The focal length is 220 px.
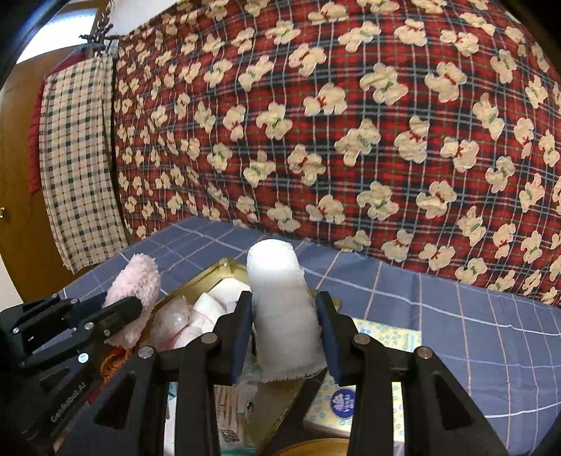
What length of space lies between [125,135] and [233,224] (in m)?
0.641

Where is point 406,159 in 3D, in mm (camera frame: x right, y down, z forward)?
(202, -134, 293)

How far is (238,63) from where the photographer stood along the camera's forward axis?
1.089ft

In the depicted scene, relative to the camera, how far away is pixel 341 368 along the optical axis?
0.215ft

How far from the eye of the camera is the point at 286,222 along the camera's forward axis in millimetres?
469

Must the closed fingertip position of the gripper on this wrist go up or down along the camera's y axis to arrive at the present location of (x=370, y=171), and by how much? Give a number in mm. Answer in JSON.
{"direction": "up", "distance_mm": 156}

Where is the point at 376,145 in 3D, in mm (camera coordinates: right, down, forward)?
(152, -157, 304)

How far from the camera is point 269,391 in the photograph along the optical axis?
0.151 m

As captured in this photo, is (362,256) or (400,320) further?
(362,256)

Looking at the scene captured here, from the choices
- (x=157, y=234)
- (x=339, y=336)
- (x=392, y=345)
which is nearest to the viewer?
(x=339, y=336)

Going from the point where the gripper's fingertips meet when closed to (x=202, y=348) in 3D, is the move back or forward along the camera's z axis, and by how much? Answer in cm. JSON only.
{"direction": "back", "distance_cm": 5.9}

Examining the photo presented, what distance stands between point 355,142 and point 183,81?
1.497 feet

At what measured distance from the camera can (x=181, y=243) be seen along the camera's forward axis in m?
0.472

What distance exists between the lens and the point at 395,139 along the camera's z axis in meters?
0.284

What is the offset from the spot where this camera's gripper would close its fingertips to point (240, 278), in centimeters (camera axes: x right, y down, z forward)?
(-6.9, 2.2, 20.6)

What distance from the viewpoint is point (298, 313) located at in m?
0.100

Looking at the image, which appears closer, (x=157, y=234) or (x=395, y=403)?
(x=395, y=403)

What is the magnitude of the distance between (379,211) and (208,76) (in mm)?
473

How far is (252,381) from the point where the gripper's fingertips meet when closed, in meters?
0.091

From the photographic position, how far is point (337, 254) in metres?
0.427

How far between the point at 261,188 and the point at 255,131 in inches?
4.84

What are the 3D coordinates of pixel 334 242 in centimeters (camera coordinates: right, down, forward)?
(10.7, 0.2, 44.1)

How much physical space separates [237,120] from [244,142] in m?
0.053

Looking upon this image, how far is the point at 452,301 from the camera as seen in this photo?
0.292 metres

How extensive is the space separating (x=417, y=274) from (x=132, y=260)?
0.451 meters

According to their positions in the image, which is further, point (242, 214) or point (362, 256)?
point (242, 214)

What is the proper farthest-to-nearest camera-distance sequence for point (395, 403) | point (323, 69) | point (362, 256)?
point (362, 256)
point (323, 69)
point (395, 403)
